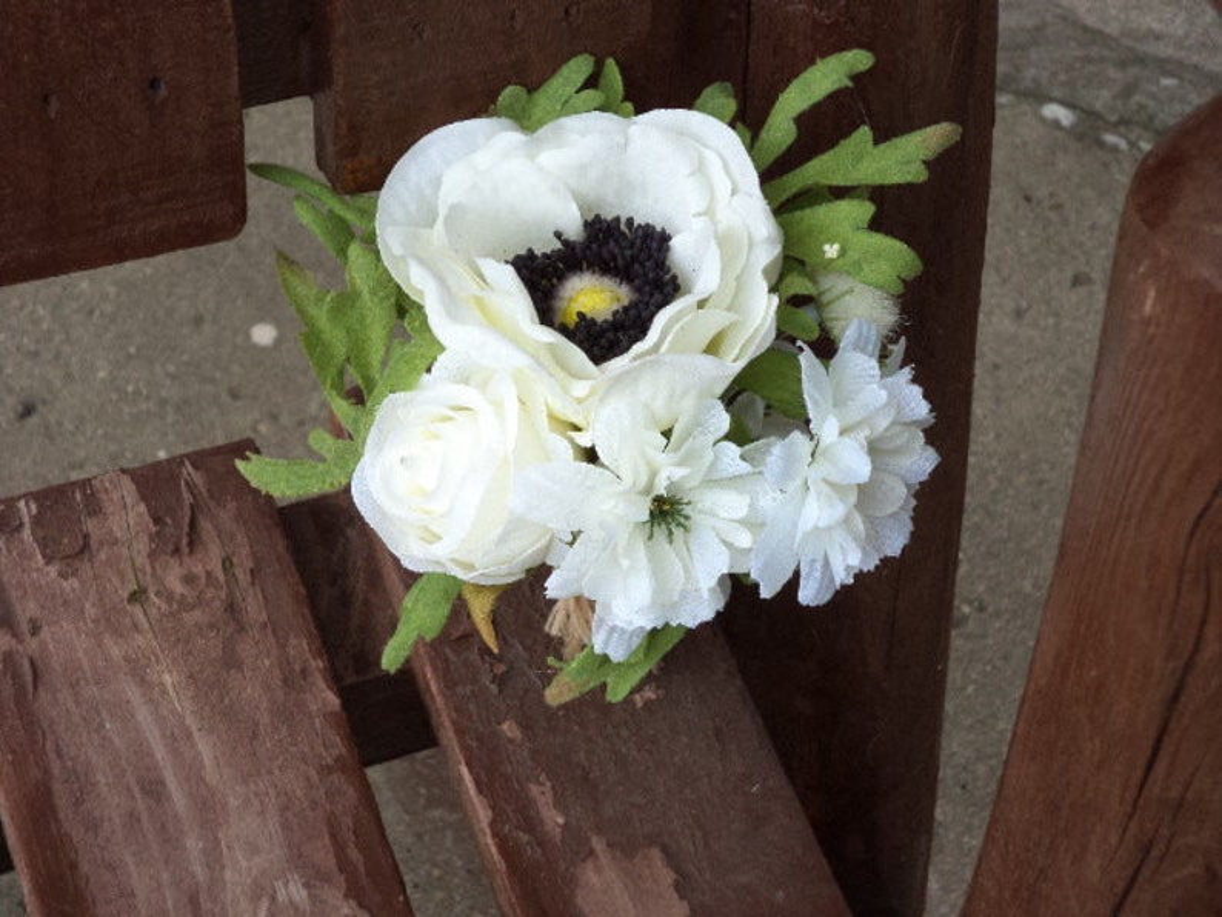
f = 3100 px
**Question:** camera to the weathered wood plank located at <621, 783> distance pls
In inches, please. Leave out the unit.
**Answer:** 26.7

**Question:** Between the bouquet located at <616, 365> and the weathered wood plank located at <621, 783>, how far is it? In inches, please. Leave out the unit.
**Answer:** 5.0

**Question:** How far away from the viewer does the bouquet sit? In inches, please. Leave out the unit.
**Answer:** 23.0

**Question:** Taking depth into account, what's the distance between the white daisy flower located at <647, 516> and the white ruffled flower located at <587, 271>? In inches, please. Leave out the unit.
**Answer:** 2.1

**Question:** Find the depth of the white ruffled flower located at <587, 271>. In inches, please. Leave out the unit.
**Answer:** 24.1

